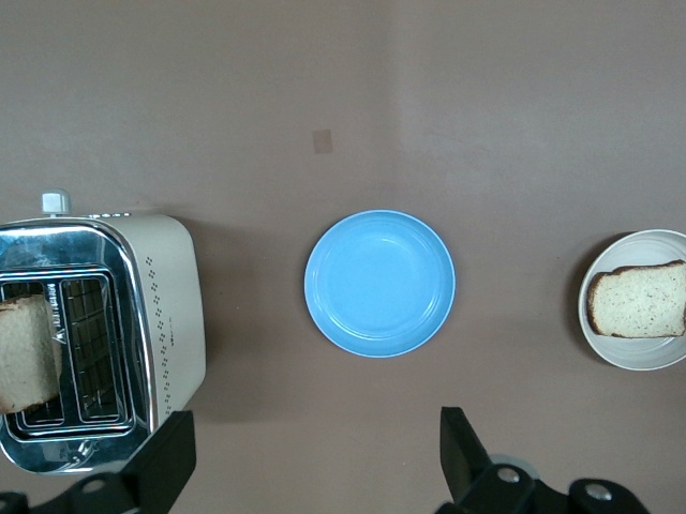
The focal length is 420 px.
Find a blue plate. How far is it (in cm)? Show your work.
Location: (379, 273)
Opposite edges: (304, 283), (455, 283)
Apparent size = 455 - 304 = 151 px
Physical size ~ 19.8 cm
Depth = focal length * physical size / apparent size = 420 * 19.8 / 151 = 55.1 cm
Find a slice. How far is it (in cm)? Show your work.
Location: (635, 300)
Opposite edges: (636, 266), (636, 337)
Apparent size = 337 - 266 = 71 px
Physical size ~ 10.0 cm
Depth = focal length * physical size / apparent size = 420 * 10.0 / 71 = 59.2 cm
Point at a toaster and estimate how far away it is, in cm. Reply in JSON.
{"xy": [115, 275], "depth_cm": 37.4}
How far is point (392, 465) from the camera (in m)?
0.605
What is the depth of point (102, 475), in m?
0.106
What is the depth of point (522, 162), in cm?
54.9
